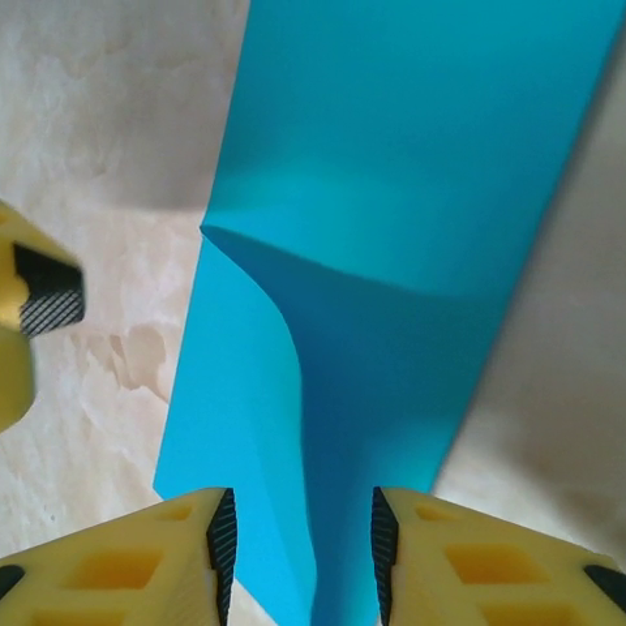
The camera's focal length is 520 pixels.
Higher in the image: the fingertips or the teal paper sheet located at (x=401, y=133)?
the teal paper sheet located at (x=401, y=133)
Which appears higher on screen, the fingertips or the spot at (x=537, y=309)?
the spot at (x=537, y=309)
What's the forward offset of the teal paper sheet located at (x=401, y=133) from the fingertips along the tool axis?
5.2 centimeters
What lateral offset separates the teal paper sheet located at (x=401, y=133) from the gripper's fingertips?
right by 2.2 centimeters
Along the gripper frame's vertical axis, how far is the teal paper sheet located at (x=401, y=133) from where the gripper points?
up by 6.0 centimeters
